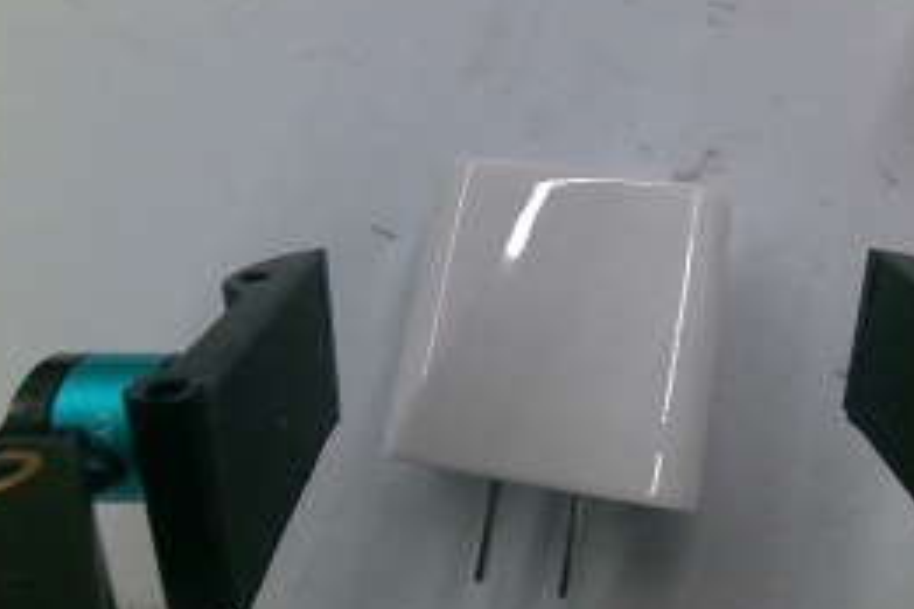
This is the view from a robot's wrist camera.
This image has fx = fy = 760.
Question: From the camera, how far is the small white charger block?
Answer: About 0.111 metres.

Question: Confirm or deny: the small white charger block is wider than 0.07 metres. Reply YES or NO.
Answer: NO.

